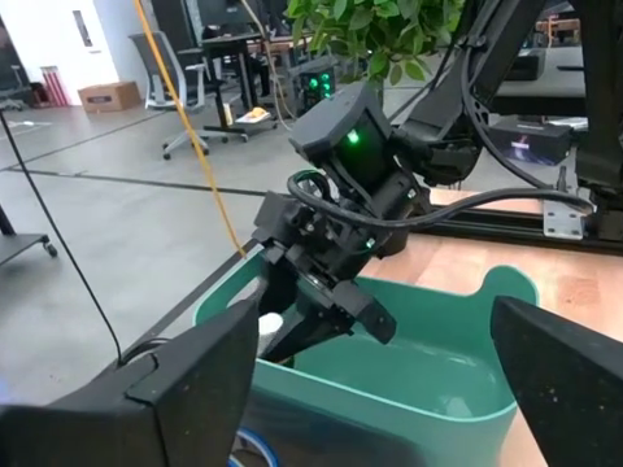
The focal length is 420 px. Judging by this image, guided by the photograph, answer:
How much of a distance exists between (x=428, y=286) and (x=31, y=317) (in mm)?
2201

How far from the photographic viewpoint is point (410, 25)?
446 millimetres

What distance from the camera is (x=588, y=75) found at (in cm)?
46.8

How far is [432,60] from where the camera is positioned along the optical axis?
49.0 centimetres

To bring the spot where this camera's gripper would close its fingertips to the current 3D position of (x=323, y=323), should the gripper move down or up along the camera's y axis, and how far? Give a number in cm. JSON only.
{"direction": "down", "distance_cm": 5.7}

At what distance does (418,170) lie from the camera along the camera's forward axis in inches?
14.38

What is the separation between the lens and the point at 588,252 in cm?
56.9

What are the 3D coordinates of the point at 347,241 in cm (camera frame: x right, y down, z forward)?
(3.0, 0.7, 35.3)

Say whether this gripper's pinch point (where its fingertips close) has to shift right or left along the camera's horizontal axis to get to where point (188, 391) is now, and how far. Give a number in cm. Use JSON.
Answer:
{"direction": "left", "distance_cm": 3.6}

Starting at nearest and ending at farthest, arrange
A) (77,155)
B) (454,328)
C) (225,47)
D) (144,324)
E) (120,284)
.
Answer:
(454,328), (144,324), (120,284), (225,47), (77,155)

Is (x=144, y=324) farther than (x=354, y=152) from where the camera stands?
Yes

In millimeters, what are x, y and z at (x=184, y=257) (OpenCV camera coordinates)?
(-701, 135, 2380)

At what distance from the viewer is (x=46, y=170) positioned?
4166 millimetres

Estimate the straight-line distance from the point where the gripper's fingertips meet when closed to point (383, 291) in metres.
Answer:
0.363

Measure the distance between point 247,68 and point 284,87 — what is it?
0.567 metres

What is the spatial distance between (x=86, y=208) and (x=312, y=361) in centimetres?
323.2

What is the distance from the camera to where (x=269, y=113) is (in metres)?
4.340

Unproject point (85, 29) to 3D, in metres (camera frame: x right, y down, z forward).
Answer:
(-2.816, -2.548, 5.371)

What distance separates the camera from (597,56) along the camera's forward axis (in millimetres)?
443

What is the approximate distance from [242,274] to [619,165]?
476mm

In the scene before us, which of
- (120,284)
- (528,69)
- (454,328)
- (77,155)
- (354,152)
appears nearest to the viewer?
(354,152)

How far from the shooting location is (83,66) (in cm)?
563.4

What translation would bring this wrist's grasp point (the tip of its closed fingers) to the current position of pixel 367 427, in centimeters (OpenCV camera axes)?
(2.5, 12.0, 19.0)

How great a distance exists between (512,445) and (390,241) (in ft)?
1.074

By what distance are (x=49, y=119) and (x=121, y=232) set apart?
3811 mm

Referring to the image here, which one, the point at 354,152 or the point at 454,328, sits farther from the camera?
the point at 454,328

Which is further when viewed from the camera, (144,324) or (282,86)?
(282,86)
